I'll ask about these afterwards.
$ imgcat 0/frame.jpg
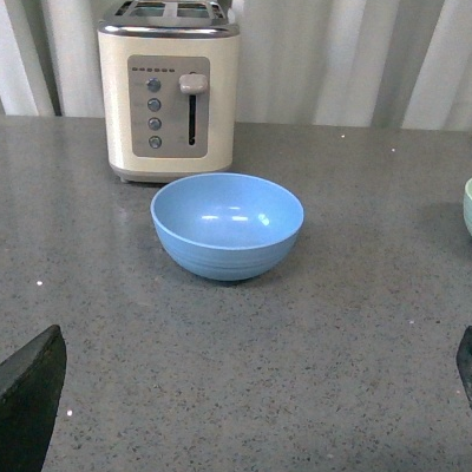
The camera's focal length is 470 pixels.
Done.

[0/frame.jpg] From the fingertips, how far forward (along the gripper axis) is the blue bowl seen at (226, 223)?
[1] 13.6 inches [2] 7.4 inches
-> [1]
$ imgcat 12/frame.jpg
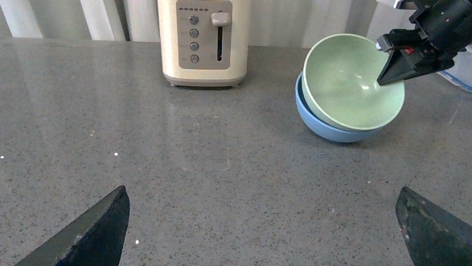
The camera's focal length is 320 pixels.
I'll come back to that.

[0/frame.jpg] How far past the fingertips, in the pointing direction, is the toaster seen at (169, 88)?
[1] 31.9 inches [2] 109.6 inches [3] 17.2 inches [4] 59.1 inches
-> [3]
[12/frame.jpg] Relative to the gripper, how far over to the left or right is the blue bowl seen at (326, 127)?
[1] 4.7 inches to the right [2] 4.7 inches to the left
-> [1]
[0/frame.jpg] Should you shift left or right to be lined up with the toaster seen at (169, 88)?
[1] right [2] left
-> [2]
